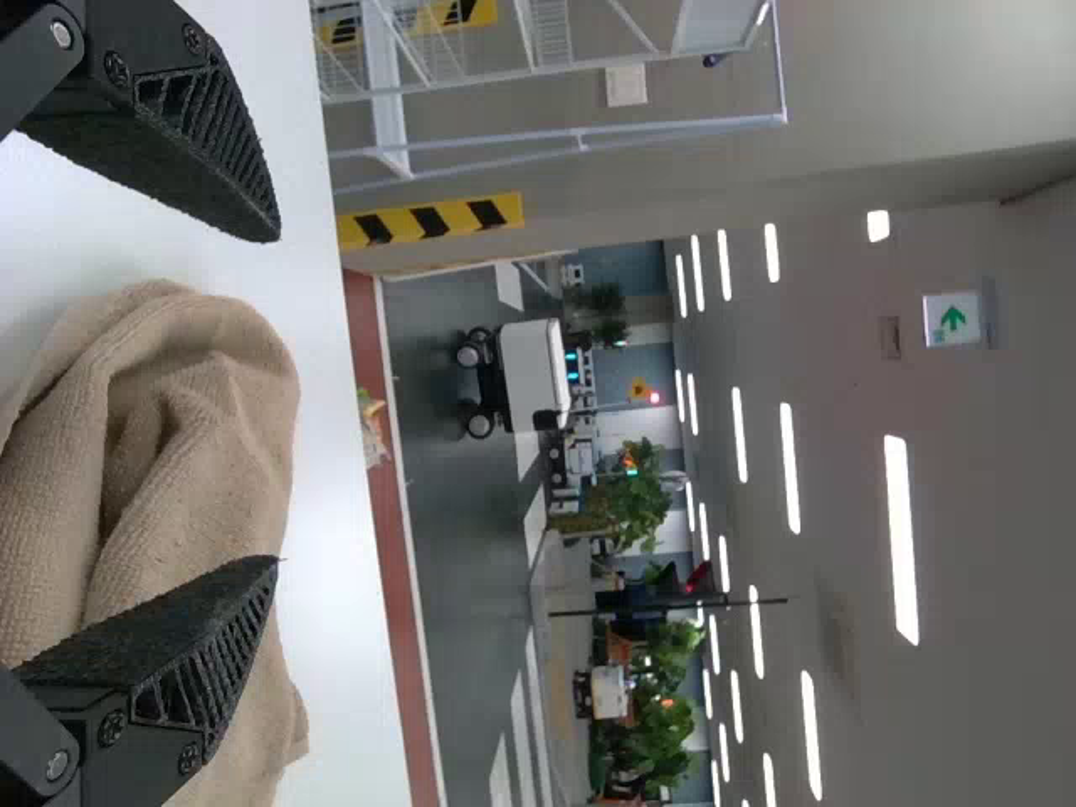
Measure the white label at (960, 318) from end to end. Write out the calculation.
True size ≈ 23.0 cm
Edge pixels: (925, 321), (981, 317)
Size in the image = √((981 − 925)² + (321 − 317)²) = 56 px
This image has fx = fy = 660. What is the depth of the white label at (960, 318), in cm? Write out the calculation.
Distance from the camera = focal length × true size ÷ size in the image = 660 × 23.0 ÷ 56 = 271.1 cm
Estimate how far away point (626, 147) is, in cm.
203.8
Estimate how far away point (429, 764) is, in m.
3.101
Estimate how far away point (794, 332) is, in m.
5.893
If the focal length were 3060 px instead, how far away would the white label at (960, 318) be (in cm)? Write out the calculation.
Distance from the camera = focal length × true size ÷ size in the image = 3060 × 23.0 ÷ 56 = 1256.8 cm
